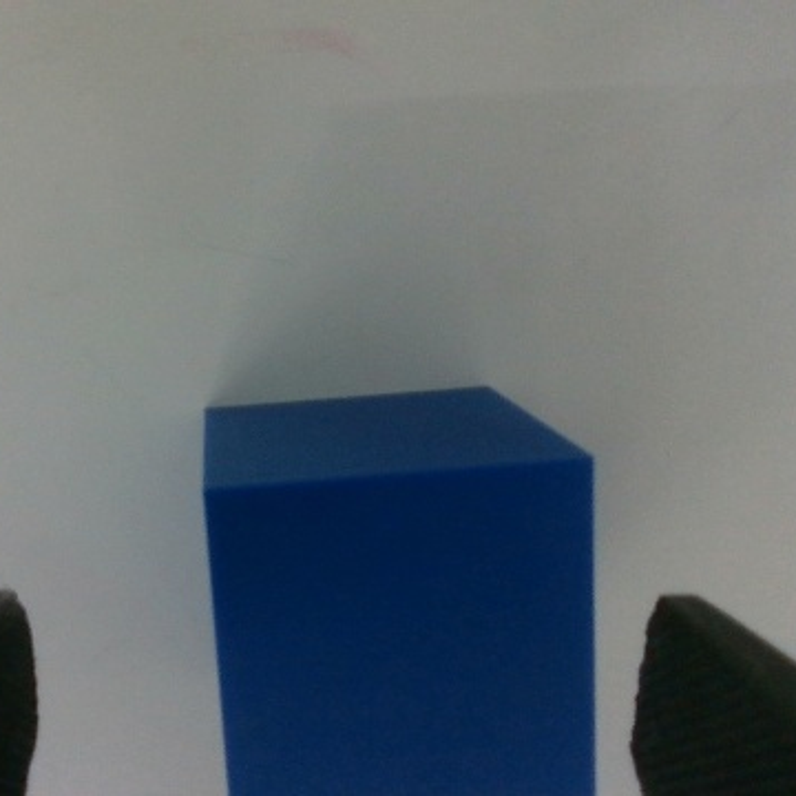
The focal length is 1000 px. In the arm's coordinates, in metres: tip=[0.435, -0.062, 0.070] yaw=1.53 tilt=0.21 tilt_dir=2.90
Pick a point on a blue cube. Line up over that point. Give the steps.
Blue cube: at (401, 584)
Where the gripper would land: (332, 625)
Offset right in the image ~ 0.009 m
Offset up in the image ~ 0.005 m
Image right, in the arm's axes = (cos(yaw), sin(yaw)) = (cos(1.53), sin(1.53)) = (0.041, 0.999)
Image up, in the arm's axes = (-sin(yaw), cos(yaw)) = (-0.999, 0.041)
Move = offset right * image right + offset up * image up = 0.009 * (0.041, 0.999) + 0.005 * (-0.999, 0.041) = (-0.005, 0.009) m
New position = tip + move = (0.435, -0.062) + (-0.005, 0.009) = (0.430, -0.053) m
Distance to move = sqrt((-0.005)**2 + 0.009**2) = 0.010 m
Lined up before moving (within 0.02 m)? 0.010 < 0.02, so yes
